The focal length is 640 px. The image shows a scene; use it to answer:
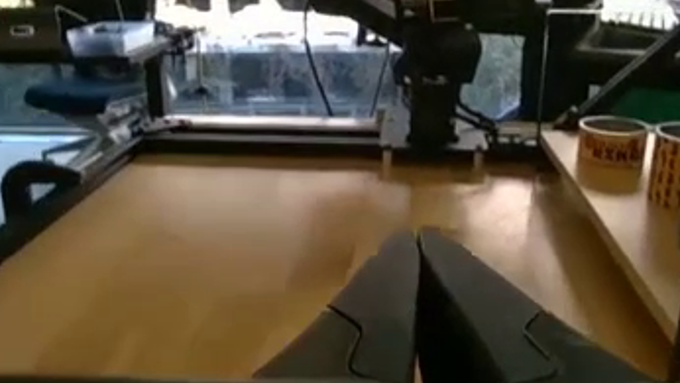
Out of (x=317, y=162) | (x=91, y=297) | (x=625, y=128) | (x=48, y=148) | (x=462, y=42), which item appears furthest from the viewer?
(x=48, y=148)

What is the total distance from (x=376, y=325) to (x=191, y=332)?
1.299 ft

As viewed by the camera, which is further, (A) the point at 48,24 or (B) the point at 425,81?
(A) the point at 48,24

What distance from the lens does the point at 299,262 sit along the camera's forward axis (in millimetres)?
534

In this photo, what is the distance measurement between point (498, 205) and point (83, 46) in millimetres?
1656

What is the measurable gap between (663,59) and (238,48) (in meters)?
2.886

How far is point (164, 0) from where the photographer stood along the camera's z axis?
10.999ft

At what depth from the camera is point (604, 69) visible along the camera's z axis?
1071 mm

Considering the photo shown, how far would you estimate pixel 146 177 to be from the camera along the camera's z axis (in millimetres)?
722

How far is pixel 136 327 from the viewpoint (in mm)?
449

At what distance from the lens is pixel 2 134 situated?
347.7 centimetres

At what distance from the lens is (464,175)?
718 millimetres

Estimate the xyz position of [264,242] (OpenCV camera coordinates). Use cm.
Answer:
(-6.7, 4.4, 56.6)

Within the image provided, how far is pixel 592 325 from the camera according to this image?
44.2 cm

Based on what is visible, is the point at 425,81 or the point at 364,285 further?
the point at 425,81

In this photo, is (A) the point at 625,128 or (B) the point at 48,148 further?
(B) the point at 48,148

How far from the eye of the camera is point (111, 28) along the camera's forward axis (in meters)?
2.037

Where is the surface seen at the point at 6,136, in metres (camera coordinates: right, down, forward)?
(-1.820, -0.302, 3.476)

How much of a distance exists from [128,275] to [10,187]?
0.224 metres

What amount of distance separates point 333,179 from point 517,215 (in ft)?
0.678

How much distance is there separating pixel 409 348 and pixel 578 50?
1.147m

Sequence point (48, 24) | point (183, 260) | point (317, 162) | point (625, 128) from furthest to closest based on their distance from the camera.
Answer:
point (48, 24) > point (317, 162) > point (625, 128) > point (183, 260)

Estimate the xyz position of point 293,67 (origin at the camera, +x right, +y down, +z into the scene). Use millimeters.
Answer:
(-249, -666, 3385)
